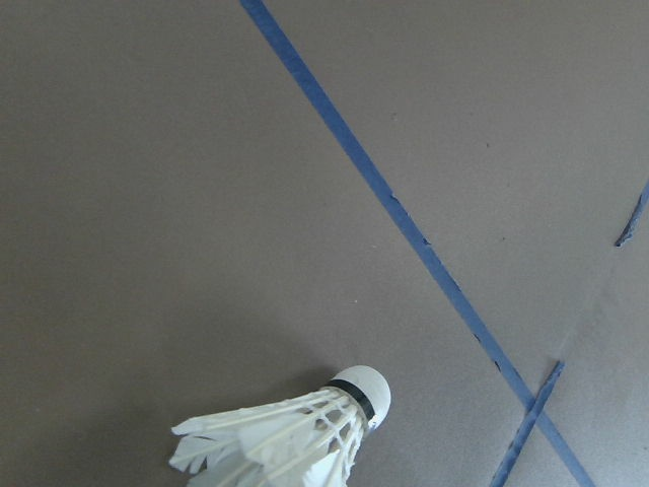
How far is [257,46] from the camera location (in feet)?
0.689

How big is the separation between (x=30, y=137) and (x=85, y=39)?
4.3 cm

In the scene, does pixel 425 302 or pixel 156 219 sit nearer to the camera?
pixel 156 219

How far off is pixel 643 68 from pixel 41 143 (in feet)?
1.509

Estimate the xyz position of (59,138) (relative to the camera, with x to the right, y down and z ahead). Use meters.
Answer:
(-0.094, -0.040, 0.169)

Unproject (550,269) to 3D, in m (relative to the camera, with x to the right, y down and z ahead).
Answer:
(0.150, 0.011, 0.318)

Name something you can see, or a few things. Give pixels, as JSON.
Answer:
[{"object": "shuttlecock", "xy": [294, 437]}]

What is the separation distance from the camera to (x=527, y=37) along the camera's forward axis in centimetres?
31.7

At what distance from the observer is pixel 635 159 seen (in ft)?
1.276

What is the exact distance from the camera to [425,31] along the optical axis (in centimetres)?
26.5

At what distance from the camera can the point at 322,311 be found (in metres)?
0.223

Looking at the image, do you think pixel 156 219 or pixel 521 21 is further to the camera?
pixel 521 21

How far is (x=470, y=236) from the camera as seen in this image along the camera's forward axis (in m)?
0.274

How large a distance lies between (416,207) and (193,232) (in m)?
0.120

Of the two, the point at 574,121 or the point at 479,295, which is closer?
the point at 479,295

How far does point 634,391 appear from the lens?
1.210ft

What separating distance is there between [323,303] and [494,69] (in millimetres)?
188

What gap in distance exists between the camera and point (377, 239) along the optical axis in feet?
0.785
